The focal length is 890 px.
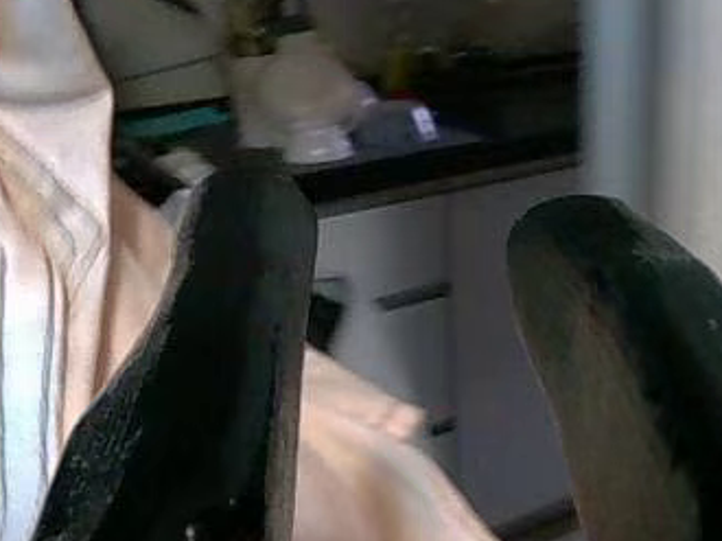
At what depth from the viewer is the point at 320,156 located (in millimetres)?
1158

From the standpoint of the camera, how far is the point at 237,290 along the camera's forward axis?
7.5cm

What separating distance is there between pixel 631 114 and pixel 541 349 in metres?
0.242

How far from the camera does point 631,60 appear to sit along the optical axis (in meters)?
0.311

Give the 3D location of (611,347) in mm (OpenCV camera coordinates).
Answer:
(21, 6, 77)

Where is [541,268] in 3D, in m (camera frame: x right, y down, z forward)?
(0.019, 0.000, 0.095)

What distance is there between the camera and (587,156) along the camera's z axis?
33.2cm

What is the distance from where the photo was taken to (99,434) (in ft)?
0.215

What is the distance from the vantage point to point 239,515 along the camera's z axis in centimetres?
6.1

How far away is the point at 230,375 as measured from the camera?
0.220ft

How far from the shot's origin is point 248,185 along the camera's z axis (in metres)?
0.097

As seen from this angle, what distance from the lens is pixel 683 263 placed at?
8.3cm

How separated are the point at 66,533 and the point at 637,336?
0.046m

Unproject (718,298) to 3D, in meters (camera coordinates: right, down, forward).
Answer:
(0.031, 0.002, 0.078)
